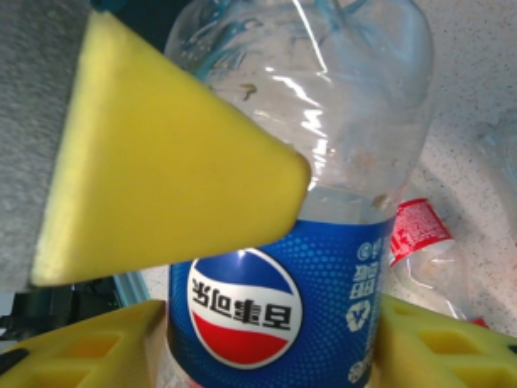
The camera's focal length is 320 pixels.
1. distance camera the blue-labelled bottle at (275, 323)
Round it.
~6 cm.
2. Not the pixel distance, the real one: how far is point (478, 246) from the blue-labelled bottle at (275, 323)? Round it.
~33 cm.
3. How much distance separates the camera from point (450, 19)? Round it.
~42 cm.
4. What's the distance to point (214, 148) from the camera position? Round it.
~4 cm.
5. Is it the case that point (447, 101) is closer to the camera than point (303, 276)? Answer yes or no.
No.
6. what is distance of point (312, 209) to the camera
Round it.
~6 cm.
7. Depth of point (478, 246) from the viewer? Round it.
~31 cm.
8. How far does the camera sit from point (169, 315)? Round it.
~8 cm.
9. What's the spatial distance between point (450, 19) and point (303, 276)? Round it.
~51 cm.
